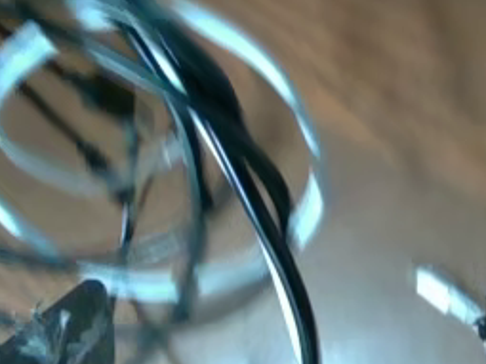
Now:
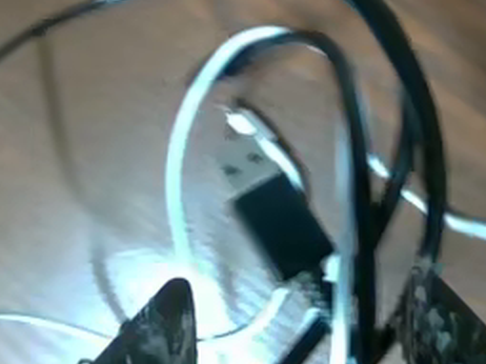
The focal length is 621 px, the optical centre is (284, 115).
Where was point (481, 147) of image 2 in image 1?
[452, 169]
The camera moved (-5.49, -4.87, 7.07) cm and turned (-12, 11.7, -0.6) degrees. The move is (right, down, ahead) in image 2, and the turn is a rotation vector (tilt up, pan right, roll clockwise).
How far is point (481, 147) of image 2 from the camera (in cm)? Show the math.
Same point in image 1: (452, 169)
Lens distortion: small
With the camera's turn undone = (452, 169) rotated by (12, -11.7, 0.6) degrees = (321, 39)
Disparity in x = 321 - 481 = -160 px
Pixels from centre = 321 - 284 = 37 px
Depth = (focal length · move right - pixels from centre · move ahead) / disparity = (621 · (-5.49) - 37 · 7.07) / (-160) = (-3409.29 - 261.59) / (-160) = -3670.88 / (-160) = 22.9 cm
